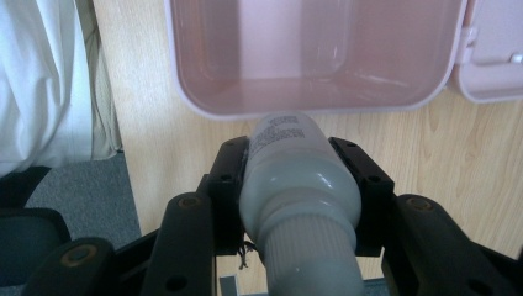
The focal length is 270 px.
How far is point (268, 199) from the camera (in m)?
0.07
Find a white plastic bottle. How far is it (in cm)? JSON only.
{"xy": [300, 201], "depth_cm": 6.3}
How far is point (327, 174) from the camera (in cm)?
6.9
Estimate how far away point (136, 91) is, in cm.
25.7
